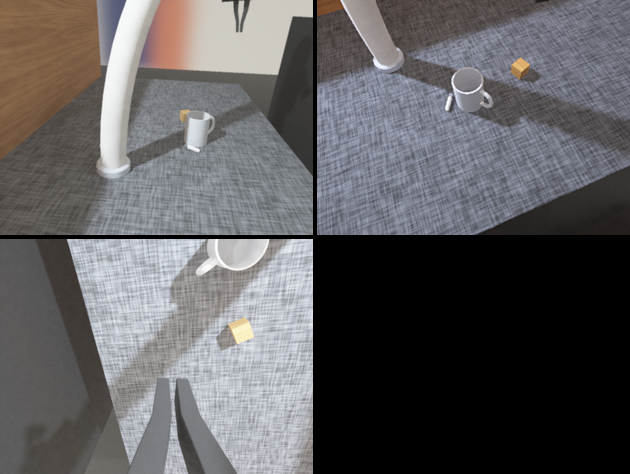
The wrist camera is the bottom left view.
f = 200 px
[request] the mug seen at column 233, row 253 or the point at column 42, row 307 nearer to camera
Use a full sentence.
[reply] Of the mug seen at column 233, row 253 and the point at column 42, row 307, the camera is closer to the mug seen at column 233, row 253.
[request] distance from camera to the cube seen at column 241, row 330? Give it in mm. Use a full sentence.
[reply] Measured from the camera, the cube seen at column 241, row 330 is 406 mm away.
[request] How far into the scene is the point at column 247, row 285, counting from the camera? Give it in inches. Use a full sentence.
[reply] From the lens, the point at column 247, row 285 is about 15.7 in away.
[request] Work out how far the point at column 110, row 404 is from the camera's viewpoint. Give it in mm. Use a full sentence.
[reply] The point at column 110, row 404 appears at a camera distance of 1118 mm.
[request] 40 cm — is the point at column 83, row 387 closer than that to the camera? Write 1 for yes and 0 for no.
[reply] 0
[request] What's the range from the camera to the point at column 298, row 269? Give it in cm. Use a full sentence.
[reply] In camera coordinates, the point at column 298, row 269 has a depth of 37.8 cm.
